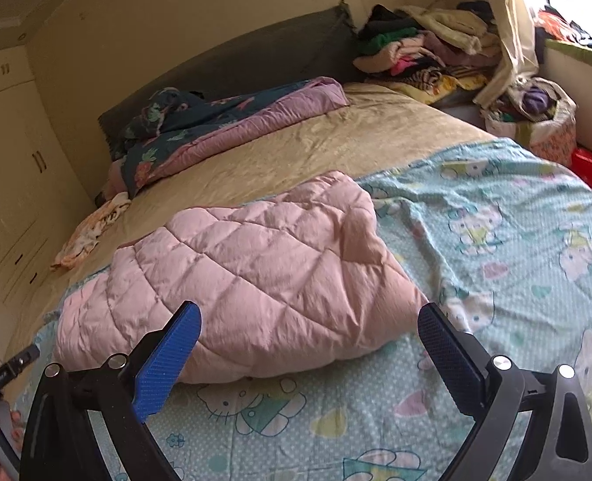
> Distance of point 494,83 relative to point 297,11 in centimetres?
149.0 centimeters
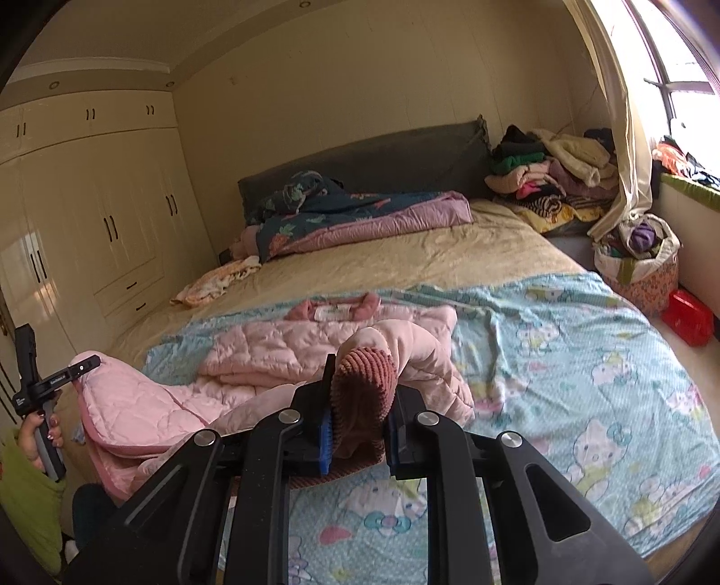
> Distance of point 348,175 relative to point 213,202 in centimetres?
158.8 centimeters
